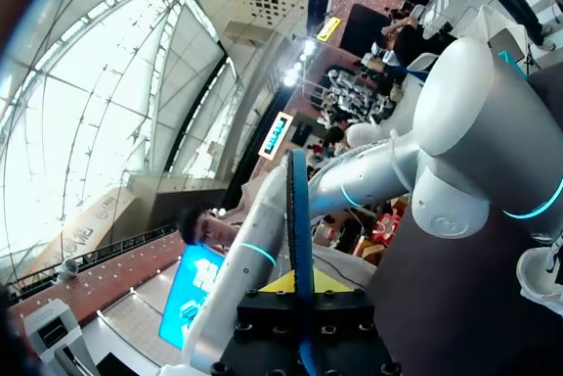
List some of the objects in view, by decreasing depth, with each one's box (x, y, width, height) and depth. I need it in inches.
white lit sign: [258, 112, 35, 48]; 283.4 in
yellow lit sign: [317, 17, 25, 25]; 174.9 in
red package: [372, 213, 29, 32]; 72.2 in
white chair: [407, 52, 32, 19]; 53.5 in
blue display screen: [158, 245, 66, 105]; 52.2 in

